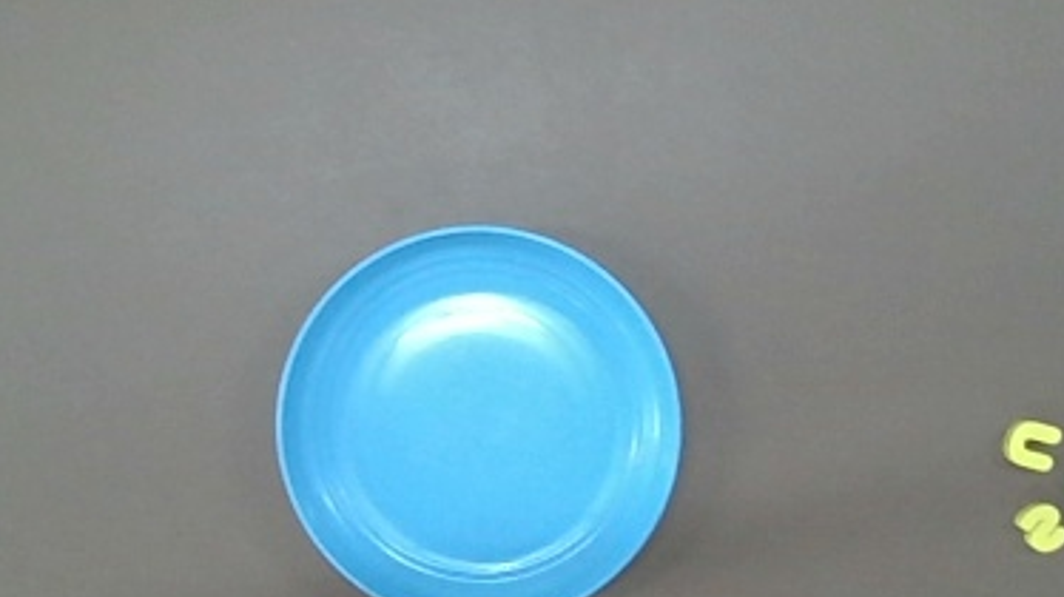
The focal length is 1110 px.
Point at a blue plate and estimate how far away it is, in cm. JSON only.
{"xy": [479, 388], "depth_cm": 55.8}
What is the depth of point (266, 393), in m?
0.56
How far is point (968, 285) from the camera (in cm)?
55.0
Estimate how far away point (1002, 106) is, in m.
0.54
